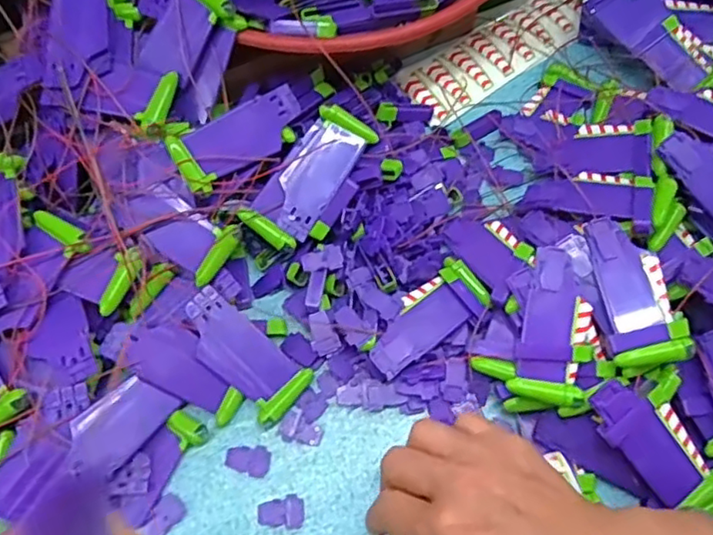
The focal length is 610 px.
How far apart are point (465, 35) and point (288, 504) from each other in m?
0.384

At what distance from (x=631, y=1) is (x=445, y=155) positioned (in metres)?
0.200

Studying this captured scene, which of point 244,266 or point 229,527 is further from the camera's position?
point 244,266

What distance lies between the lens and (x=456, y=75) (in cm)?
48.5

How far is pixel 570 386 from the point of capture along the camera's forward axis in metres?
0.358

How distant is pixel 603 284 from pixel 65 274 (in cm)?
32.7

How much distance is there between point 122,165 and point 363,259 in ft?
0.545

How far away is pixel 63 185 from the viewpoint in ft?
1.310

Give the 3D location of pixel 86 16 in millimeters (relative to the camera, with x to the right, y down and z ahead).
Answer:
(-171, -160, 385)

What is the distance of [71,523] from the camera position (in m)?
0.199

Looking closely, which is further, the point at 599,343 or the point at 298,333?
the point at 298,333

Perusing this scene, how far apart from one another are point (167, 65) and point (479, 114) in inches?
9.07

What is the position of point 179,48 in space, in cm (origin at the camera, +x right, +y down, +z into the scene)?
(-11.3, -14.0, 38.7)

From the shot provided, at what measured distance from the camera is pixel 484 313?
0.396m

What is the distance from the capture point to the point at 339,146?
0.399 m

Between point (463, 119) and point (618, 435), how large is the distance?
247 millimetres

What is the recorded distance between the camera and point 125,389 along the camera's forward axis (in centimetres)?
37.7

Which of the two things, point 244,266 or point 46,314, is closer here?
point 46,314

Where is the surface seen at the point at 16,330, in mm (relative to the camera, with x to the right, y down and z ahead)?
(-201, 37, 376)

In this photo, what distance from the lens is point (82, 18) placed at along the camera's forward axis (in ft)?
1.261

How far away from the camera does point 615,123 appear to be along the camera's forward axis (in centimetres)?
43.1
